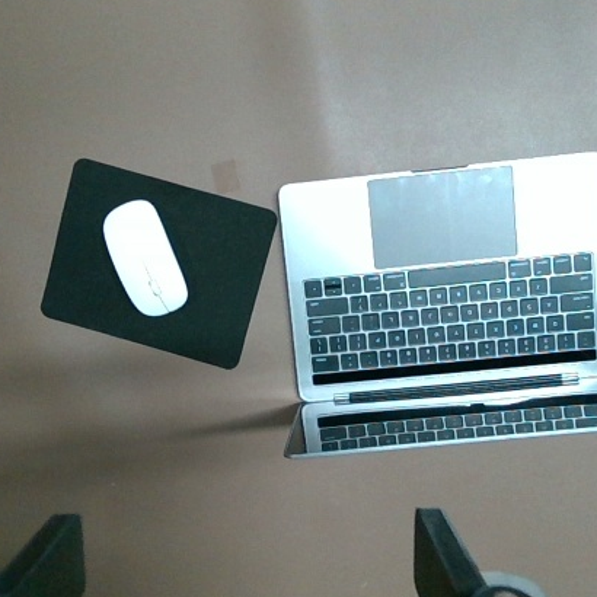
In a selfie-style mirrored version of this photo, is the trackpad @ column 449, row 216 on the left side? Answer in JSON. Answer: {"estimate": "yes"}
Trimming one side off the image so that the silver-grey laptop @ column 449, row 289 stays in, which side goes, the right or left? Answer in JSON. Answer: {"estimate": "left"}
